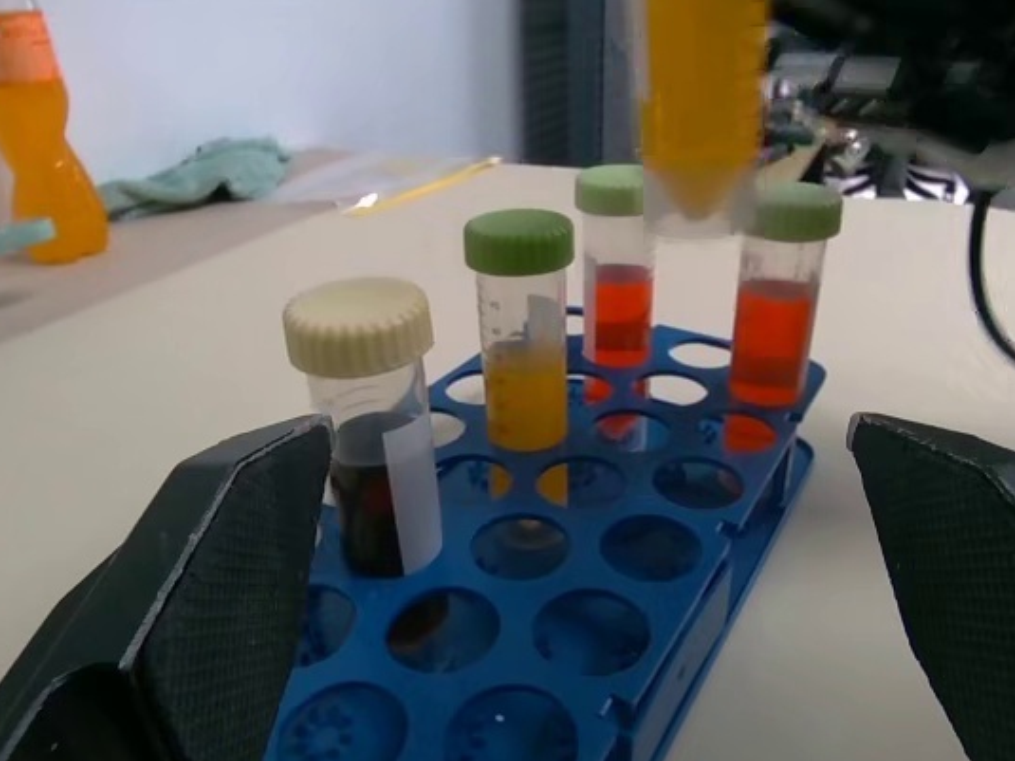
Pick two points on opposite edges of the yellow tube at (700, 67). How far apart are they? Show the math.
True size ≈ 2.7 cm
Edge pixels: (641, 66), (763, 70)
Size in the image = √((763 − 641)² + (70 − 66)²) = 122 px
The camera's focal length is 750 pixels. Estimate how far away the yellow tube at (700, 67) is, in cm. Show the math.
Depth = focal length × true size / size in the image = 750 × 2.7 / 122 = 16.6 cm
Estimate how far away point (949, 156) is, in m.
0.188
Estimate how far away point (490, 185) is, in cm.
76.1
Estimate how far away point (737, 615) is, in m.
0.234
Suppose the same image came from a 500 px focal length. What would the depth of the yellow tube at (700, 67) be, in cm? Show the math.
Depth = focal length × true size / size in the image = 500 × 2.7 / 122 = 11.1 cm
